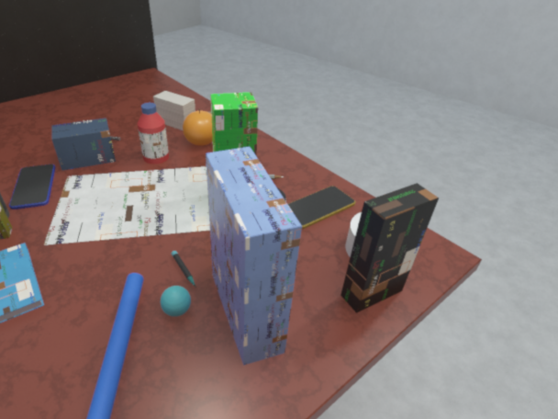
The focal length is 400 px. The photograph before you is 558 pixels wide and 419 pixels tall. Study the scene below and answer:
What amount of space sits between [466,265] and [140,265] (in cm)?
53.7

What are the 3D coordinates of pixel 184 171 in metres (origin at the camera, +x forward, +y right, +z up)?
(0.850, -0.206, 0.082)

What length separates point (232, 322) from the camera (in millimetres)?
530

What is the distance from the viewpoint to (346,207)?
0.777m

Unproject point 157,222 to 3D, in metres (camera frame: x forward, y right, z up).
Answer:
(0.715, -0.223, -0.025)

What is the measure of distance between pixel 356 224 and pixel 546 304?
1.200m

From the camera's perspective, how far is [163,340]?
53.1cm

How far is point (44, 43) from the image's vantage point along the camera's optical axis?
106.2 centimetres

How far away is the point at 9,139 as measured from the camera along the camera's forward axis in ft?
2.991

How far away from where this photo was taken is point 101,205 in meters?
0.742

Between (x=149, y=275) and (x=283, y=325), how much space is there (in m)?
0.250

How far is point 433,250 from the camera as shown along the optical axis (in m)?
0.709

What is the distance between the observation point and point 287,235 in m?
0.392

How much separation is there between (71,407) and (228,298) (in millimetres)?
224

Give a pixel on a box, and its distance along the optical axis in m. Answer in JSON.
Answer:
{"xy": [251, 252], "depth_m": 0.388}
